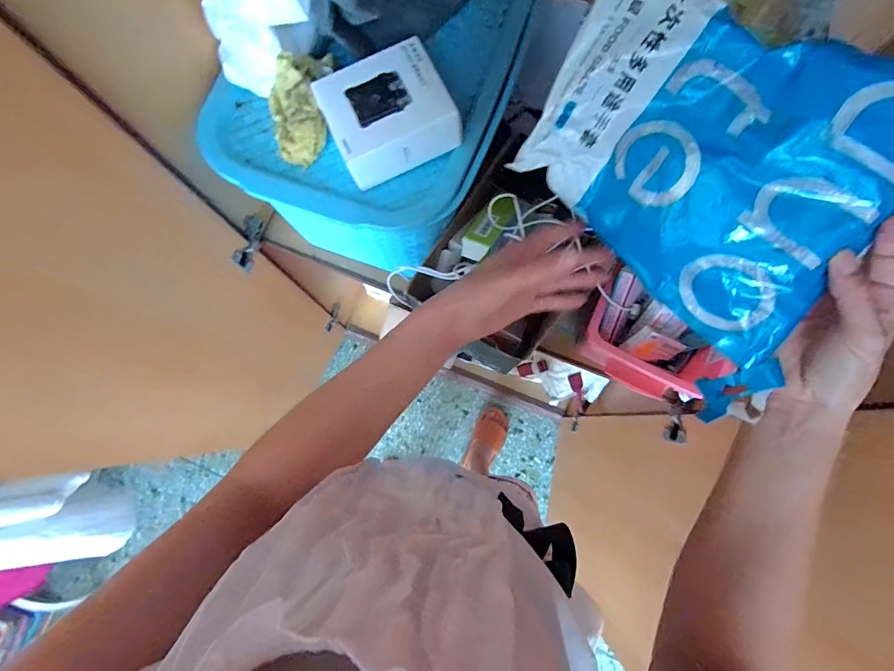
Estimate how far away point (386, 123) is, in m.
0.429
